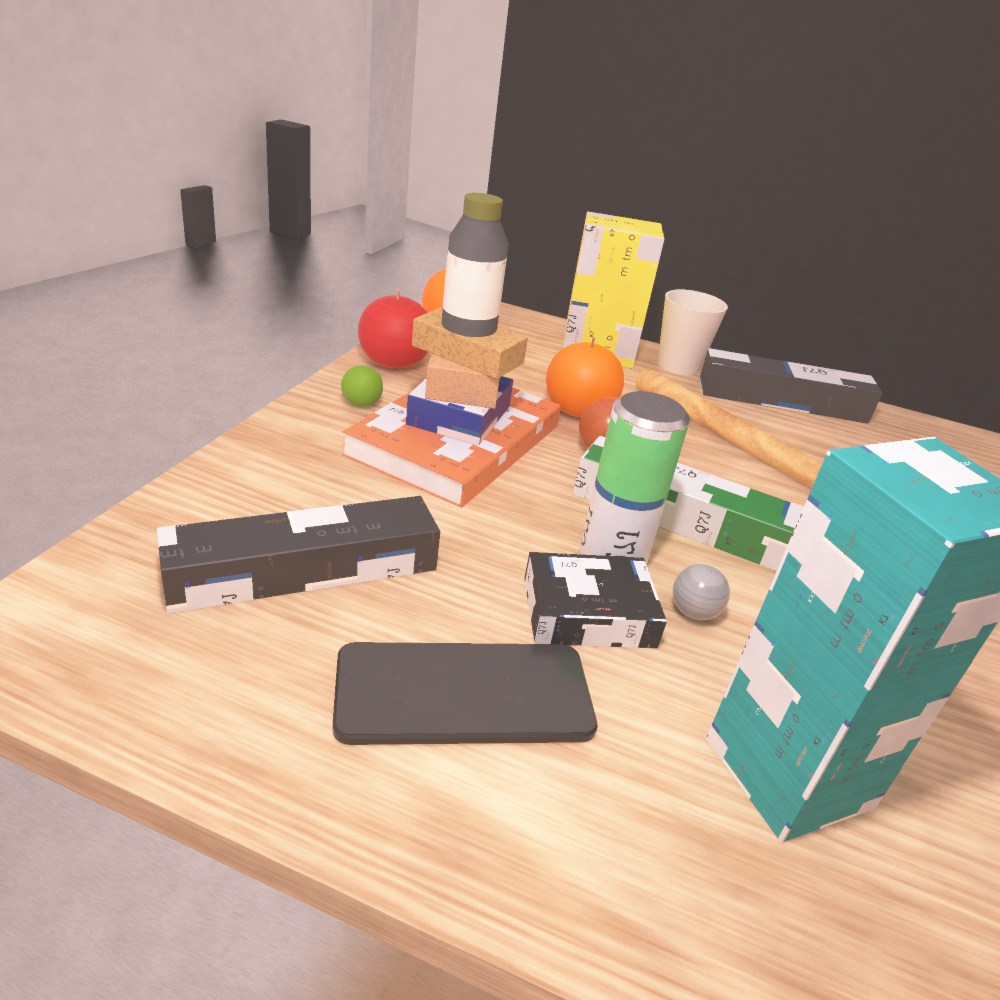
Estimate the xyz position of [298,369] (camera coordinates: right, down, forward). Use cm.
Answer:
(-60.8, -39.4, 236.6)

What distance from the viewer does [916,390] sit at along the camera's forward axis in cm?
105.3

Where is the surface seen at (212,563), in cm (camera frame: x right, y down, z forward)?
(-18.1, 4.0, 49.3)

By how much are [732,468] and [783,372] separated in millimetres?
180

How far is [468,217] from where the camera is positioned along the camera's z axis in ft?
2.006

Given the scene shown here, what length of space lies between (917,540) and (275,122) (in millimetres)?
3395

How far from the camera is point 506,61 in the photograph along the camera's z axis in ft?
3.398

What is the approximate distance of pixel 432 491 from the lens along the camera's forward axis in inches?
25.65

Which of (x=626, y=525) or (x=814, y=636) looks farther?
(x=626, y=525)

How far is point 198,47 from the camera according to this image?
2837mm

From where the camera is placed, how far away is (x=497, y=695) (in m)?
0.471

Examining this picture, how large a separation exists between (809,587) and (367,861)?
254 millimetres

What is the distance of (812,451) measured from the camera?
803 mm

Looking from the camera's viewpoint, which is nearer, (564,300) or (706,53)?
(706,53)

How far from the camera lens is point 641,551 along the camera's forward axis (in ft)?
1.894

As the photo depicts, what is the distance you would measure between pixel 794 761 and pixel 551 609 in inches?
6.79

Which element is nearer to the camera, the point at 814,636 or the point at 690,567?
the point at 814,636
